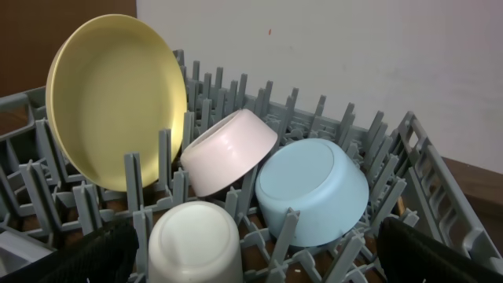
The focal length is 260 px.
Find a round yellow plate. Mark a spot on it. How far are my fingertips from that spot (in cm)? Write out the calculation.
Where the fingertips would meet: at (250, 232), depth ~ 9.5 cm
Round yellow plate: at (115, 98), depth ~ 27.5 cm
Forward = object depth - fingertip depth = 27.5 - 9.5 = 18.0 cm
Right of the fingertips ~ -14.8 cm
Down from the fingertips ~ -8.1 cm
Total distance = sqrt(forward**2 + right**2 + down**2) = sqrt(18.0**2 + (-14.8)**2 + (-8.1)**2) = 24.7 cm
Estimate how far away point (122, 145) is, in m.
0.28
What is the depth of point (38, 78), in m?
0.47
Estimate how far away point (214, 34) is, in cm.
59.9
